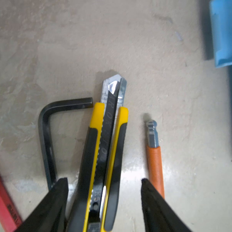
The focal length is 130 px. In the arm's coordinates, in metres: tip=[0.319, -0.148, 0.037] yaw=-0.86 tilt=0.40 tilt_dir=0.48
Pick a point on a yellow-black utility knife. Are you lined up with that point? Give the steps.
Yellow-black utility knife: at (106, 140)
Where the gripper would land: (100, 177)
Offset right in the image ≈ 0.004 m
Offset up in the image ≈ 0.029 m
Image right, in the arm's axes = (cos(yaw), sin(yaw)) = (cos(-0.86), sin(-0.86)) = (0.652, -0.758)
Image up, in the arm's axes = (-sin(yaw), cos(yaw)) = (0.758, 0.652)
Move = offset right · image right + offset up · image up = 0.004 · (0.652, -0.758) + 0.029 · (0.758, 0.652) = (0.025, 0.016) m
Goal = tip + move = (0.319, -0.148) + (0.025, 0.016) = (0.344, -0.132) m
Length of the move = √(0.025² + 0.016²) = 0.030 m
Lined up (within 0.02 m)? 0.030 ≥ 0.02, so no
